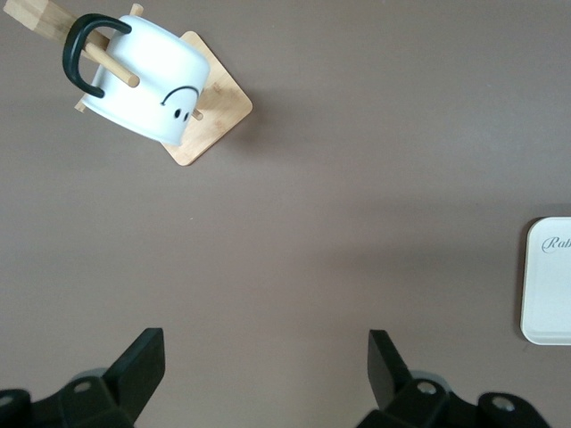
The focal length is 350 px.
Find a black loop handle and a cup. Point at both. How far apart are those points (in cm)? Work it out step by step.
Black loop handle: pixel (90, 21), depth: about 25.8 cm
Cup: pixel (155, 109), depth: about 29.3 cm
Difference in the image plane: about 6.6 cm
Depth difference = 29.3 - 25.8 = 3.5 cm
Total distance = sqrt(difference in the image plane^2 + depth difference^2) = sqrt(6.6^2 + 3.5^2) = 7.5 cm
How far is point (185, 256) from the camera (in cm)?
61.2
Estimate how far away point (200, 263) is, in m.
0.612
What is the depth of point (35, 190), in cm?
61.1
